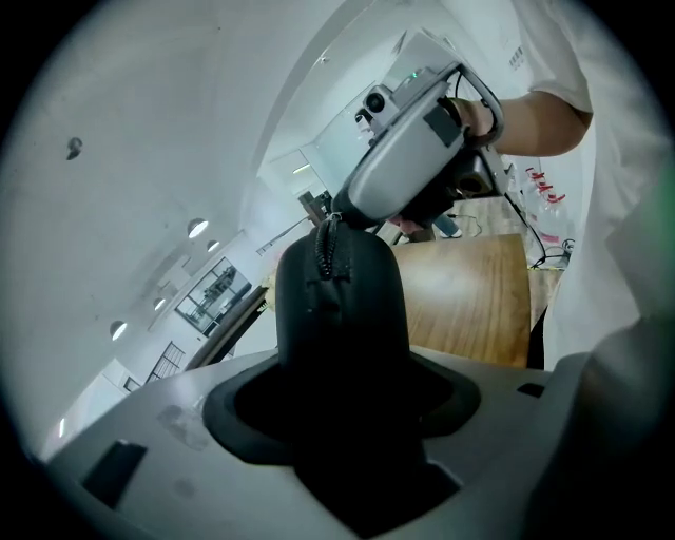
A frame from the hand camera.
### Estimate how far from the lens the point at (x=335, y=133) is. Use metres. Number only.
2.77

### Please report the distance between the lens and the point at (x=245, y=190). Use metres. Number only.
2.78

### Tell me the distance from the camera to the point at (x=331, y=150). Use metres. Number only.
3.14

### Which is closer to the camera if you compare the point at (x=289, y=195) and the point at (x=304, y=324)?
point at (x=304, y=324)

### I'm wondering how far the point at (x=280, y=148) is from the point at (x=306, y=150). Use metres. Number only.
0.68

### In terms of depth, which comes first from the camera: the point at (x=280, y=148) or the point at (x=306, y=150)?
point at (x=280, y=148)

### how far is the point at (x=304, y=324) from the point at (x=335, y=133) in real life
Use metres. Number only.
3.95

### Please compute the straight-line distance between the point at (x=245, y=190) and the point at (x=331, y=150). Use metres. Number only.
2.09

